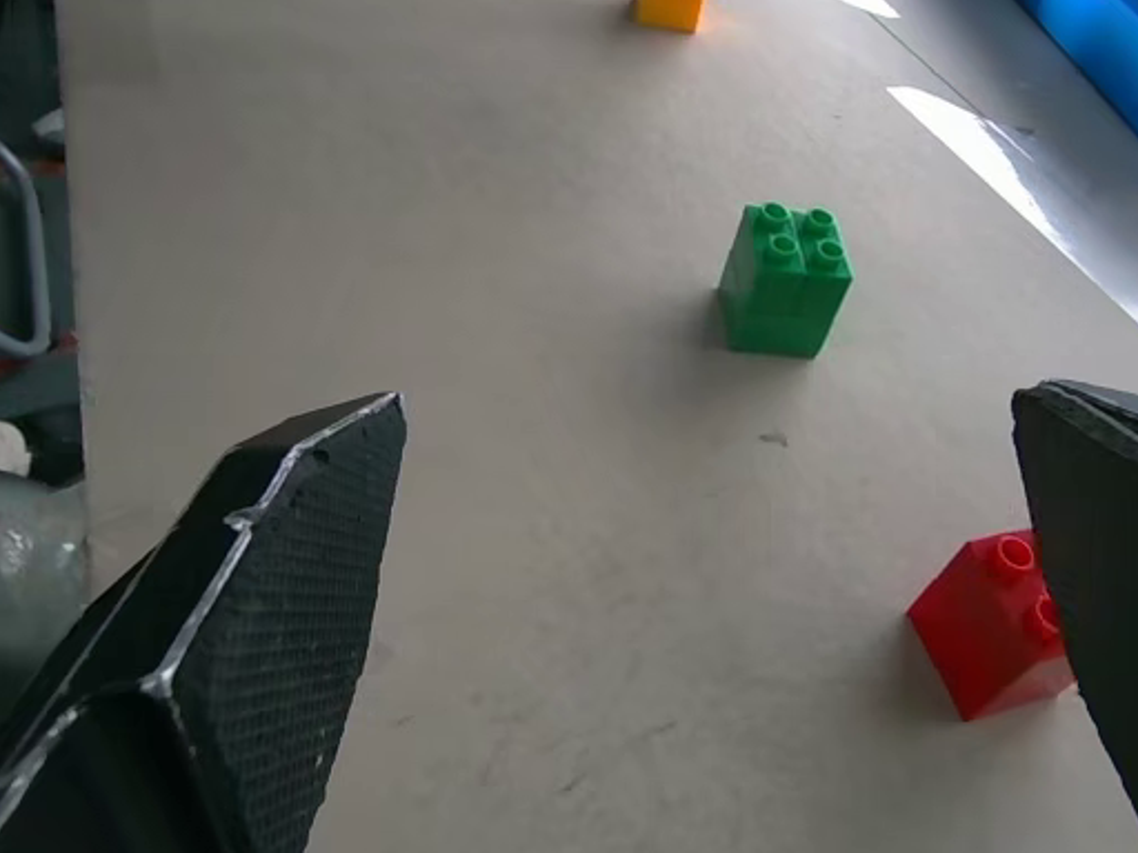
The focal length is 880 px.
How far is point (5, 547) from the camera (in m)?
0.32
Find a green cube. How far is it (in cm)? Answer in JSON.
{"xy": [787, 276], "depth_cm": 26.6}
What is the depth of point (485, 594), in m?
0.21
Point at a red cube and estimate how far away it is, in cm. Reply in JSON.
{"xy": [985, 618], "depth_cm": 20.4}
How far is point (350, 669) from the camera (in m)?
0.08
